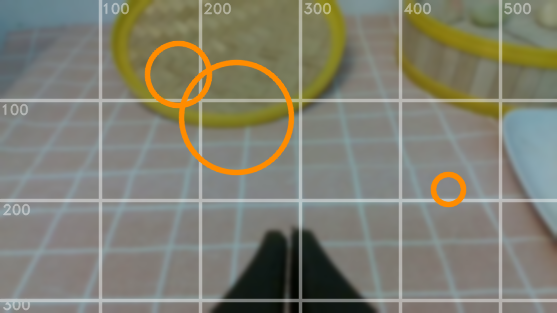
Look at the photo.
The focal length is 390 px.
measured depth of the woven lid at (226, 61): 18.1 in.
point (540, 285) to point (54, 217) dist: 13.9 in.
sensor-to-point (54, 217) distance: 12.3 in.
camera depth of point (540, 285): 10.0 in.
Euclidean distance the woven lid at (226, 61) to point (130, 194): 8.1 in.
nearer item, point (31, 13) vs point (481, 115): Point (481, 115).
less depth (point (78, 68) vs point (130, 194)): Point (130, 194).
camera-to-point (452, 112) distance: 15.7 in.
